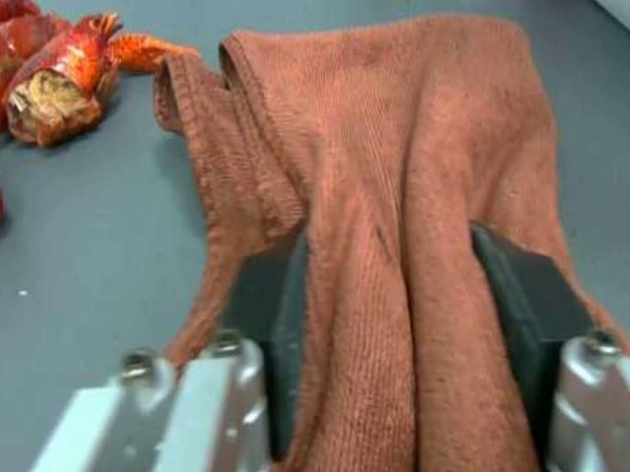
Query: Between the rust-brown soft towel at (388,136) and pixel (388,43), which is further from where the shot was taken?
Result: pixel (388,43)
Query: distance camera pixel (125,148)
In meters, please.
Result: roughly 0.182 meters
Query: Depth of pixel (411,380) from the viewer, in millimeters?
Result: roughly 95 millimeters
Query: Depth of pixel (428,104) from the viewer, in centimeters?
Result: roughly 14.0 centimeters
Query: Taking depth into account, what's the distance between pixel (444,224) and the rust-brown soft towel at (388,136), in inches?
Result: roughly 1.4 inches
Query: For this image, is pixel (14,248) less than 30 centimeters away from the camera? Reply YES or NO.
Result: YES
